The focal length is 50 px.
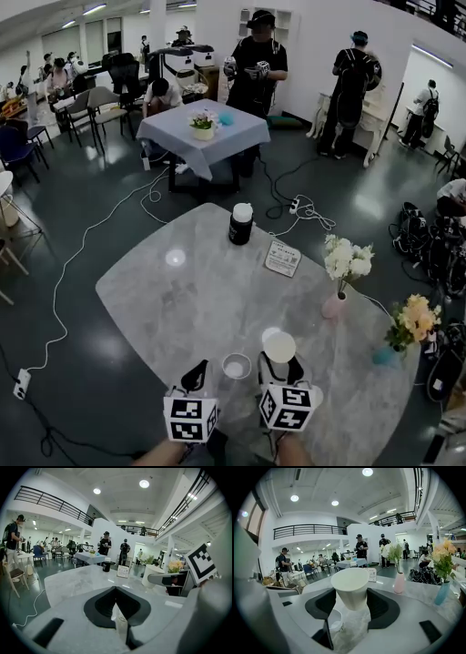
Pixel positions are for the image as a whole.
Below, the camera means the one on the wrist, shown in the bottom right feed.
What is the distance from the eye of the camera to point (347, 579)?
0.085 m

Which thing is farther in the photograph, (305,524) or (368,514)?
(368,514)

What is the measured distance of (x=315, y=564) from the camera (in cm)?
348.2

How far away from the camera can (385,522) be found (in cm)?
363.7

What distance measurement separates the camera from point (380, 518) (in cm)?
412.2

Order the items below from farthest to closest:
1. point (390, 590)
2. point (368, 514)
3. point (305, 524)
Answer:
point (368, 514)
point (305, 524)
point (390, 590)

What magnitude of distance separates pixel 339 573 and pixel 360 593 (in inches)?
2.01

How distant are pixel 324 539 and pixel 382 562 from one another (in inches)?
163.27

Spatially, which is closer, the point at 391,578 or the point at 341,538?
the point at 391,578

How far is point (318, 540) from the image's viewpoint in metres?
3.444

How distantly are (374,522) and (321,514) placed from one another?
4694 mm

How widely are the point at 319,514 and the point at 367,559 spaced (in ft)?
17.212

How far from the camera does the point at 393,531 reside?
2.508 m

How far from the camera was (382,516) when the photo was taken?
3.967 m

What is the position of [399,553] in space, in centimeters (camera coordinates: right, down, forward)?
(24.7, -4.4, 22.3)

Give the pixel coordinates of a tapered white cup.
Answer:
(350,586)

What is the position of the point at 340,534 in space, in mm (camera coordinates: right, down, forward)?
(-955, -2430, 4503)

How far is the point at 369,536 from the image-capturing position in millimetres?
3418
